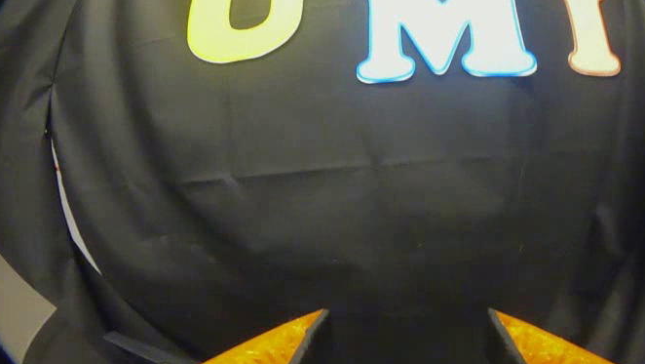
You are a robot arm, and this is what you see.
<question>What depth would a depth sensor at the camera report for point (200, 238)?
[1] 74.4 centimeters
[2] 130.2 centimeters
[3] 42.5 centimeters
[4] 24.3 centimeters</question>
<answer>[1]</answer>
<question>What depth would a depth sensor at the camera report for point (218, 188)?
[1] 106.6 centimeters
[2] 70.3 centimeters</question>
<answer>[2]</answer>
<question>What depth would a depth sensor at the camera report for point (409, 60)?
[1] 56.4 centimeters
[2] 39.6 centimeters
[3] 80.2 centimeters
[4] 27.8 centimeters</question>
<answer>[1]</answer>
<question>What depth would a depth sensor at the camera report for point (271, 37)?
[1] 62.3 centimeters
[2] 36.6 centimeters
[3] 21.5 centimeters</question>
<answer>[1]</answer>
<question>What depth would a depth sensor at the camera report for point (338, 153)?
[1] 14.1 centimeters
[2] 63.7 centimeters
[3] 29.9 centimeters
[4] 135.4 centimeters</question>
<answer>[2]</answer>
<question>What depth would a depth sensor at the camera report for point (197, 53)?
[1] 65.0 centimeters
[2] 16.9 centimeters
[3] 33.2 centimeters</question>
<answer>[1]</answer>
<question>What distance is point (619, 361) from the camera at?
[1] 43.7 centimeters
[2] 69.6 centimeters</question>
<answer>[1]</answer>
